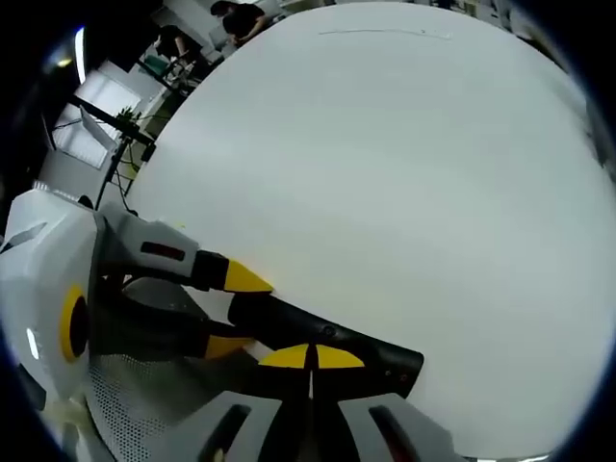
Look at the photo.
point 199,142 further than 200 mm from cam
yep

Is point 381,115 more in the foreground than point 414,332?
nope

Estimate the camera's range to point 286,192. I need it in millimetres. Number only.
178

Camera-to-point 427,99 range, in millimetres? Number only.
144

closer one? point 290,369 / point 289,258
point 290,369

